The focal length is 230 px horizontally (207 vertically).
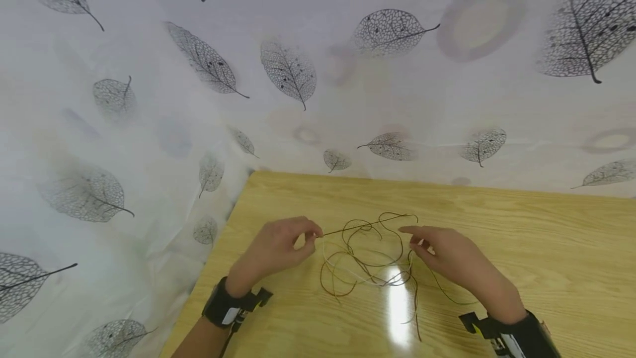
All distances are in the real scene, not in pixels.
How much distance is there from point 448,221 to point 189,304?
2.134 feet

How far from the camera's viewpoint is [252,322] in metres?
0.500

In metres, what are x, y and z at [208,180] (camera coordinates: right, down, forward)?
(-0.278, 0.004, 0.592)

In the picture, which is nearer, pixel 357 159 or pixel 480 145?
pixel 480 145

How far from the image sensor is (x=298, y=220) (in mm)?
405

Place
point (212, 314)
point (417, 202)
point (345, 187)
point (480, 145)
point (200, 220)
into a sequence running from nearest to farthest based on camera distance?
point (212, 314)
point (480, 145)
point (200, 220)
point (417, 202)
point (345, 187)

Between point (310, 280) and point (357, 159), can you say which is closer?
point (310, 280)

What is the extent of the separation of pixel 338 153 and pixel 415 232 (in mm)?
289

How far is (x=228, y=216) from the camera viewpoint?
2.219 feet

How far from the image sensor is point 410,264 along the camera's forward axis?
1.711 feet

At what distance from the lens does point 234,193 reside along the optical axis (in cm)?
71.8

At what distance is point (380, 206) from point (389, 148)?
0.548ft

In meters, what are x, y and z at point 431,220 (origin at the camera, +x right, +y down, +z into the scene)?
(0.275, 0.112, 0.575)

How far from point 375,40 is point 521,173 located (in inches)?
18.97

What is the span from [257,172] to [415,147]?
483mm

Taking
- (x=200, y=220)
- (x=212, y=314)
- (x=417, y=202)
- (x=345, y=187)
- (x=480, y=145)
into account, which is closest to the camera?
(x=212, y=314)

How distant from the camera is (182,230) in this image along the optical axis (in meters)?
0.503

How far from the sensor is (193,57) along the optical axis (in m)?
0.438

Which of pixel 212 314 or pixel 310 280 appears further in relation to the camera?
pixel 310 280

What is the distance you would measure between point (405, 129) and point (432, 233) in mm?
242

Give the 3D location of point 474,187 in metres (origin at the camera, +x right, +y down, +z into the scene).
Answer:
(0.406, 0.023, 0.610)

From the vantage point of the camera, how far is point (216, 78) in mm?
467

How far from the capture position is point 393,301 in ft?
1.583
